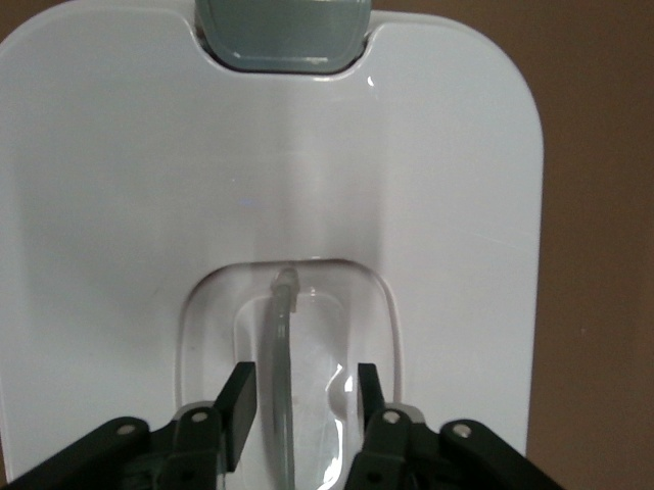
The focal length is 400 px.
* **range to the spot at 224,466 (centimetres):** 11
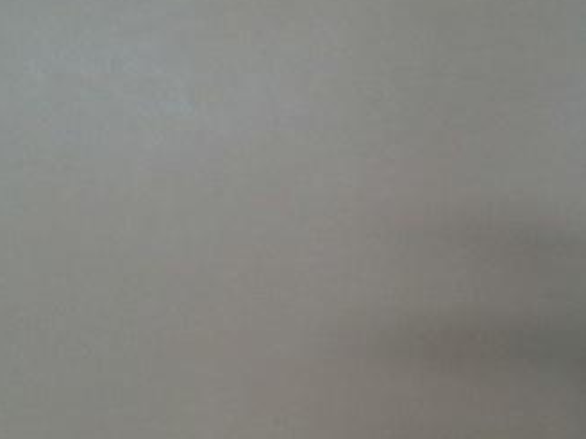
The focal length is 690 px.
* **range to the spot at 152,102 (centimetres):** 62
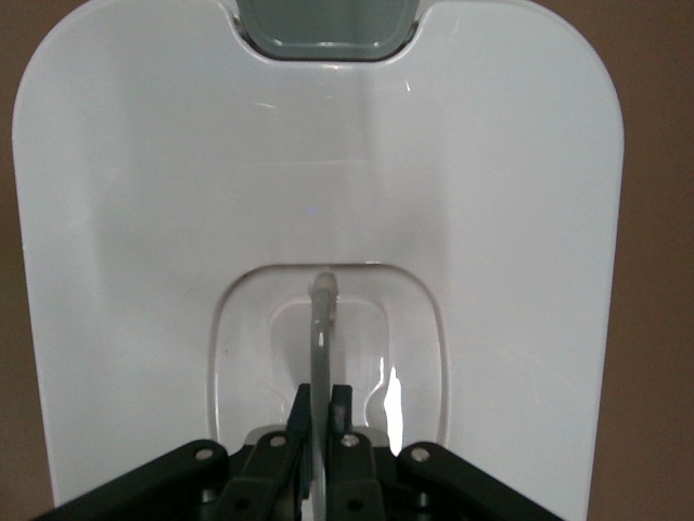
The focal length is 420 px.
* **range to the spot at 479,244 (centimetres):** 16
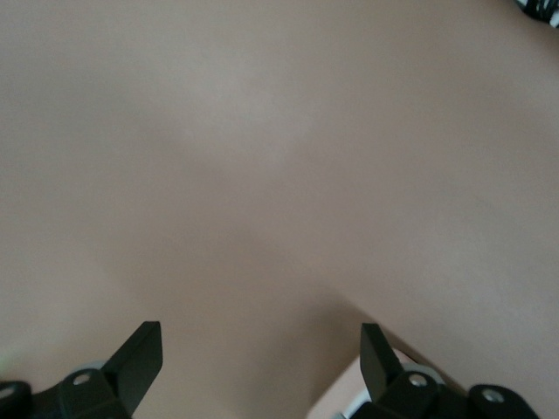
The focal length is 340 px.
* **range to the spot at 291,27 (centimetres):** 48
